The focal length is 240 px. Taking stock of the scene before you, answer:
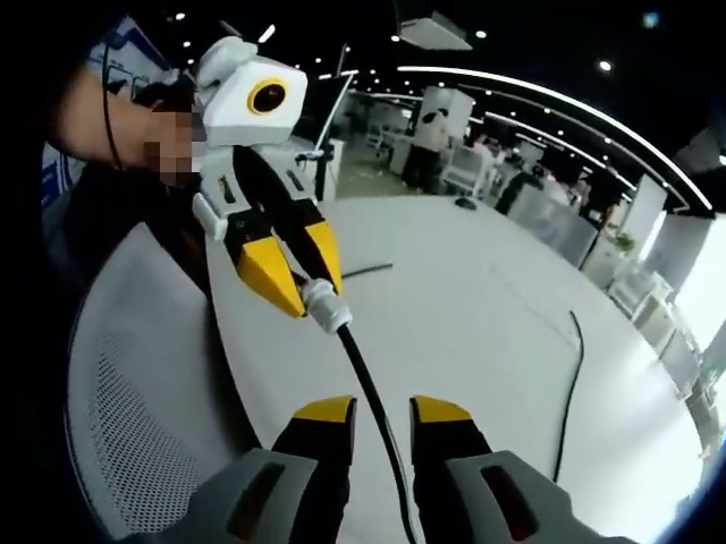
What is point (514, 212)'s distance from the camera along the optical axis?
39.00 inches

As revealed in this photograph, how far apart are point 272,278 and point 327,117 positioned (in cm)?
57.9

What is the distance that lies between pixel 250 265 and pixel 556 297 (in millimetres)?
721

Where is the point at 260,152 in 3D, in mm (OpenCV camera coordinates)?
(-79, -90, 136)

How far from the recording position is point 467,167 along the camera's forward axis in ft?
7.853

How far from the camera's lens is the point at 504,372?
12.48 inches

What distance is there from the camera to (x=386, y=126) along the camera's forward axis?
170.30 inches

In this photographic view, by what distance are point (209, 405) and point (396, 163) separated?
418.9 centimetres

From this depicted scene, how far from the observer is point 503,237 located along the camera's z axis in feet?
2.543

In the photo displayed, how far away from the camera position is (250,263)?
0.370 ft

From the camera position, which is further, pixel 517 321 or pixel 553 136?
pixel 553 136

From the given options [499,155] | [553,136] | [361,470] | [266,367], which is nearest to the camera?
[361,470]

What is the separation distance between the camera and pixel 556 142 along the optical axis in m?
3.203

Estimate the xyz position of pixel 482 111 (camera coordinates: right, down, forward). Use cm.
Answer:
(240.8, -374.2, 389.5)

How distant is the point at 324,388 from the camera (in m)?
0.256

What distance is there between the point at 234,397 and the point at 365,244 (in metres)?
0.397

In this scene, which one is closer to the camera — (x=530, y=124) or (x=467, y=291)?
(x=467, y=291)

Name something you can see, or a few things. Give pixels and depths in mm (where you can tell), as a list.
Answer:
- cable [361, 367]
- gland [323, 304]: 125 mm
